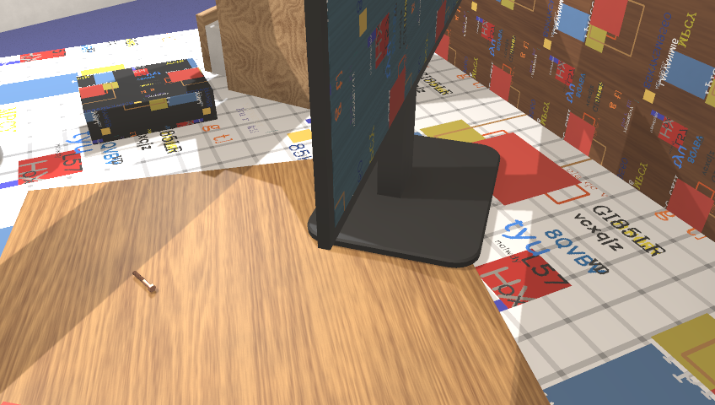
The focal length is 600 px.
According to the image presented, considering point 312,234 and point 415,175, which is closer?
point 312,234

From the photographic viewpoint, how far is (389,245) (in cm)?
55.9

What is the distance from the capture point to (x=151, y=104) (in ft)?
2.423

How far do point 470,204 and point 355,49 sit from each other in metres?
0.308

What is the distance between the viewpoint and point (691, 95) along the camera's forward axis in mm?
719

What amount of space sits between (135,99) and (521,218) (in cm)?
48.1

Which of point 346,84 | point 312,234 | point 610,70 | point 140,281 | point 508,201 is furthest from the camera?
point 610,70

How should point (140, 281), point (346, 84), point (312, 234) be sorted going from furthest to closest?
point (312, 234), point (140, 281), point (346, 84)

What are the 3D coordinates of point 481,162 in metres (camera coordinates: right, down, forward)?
(0.139, -0.045, 0.678)

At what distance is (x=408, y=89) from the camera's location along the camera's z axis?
513mm

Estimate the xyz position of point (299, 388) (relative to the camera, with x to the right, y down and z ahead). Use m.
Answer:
(-0.042, 0.137, 0.442)

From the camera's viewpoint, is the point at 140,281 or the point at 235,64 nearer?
the point at 140,281

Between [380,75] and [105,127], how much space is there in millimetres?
454

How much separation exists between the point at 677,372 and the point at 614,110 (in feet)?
1.560

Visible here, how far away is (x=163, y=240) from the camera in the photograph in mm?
583

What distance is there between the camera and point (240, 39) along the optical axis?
802 mm

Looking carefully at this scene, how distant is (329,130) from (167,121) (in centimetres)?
49.7

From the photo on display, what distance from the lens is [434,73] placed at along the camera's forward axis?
904 mm

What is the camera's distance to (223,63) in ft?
2.833

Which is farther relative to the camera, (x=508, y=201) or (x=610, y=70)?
(x=610, y=70)

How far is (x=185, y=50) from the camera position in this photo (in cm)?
98.7

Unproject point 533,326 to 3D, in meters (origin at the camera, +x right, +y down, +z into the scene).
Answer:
(0.144, 0.101, 0.491)

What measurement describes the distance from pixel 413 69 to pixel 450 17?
0.662 feet
